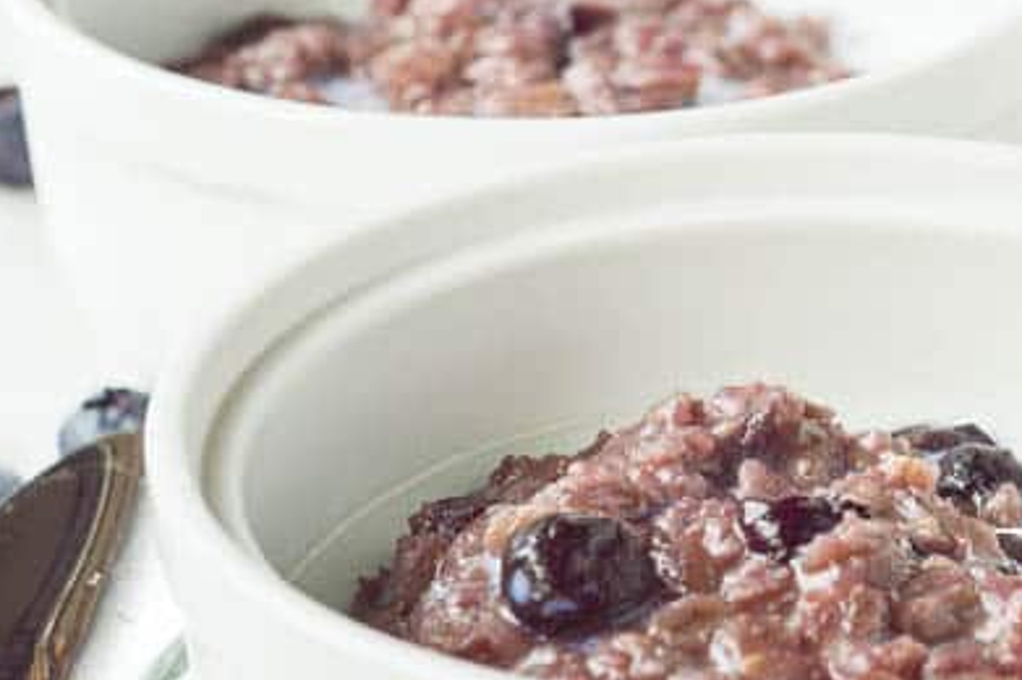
- the blueberry near (578, 576) depth (from camera) (inches): 14.2
- the surface at (105, 142) camera depth (inches): 17.9
- closest to lens, the surface at (505, 600) or the surface at (469, 64): surface at (505, 600)
- lens-to-surface at (678, 581) distance (inches): 14.5
- the surface at (678, 581) to the blueberry near (578, 576) dist (inches): 0.4
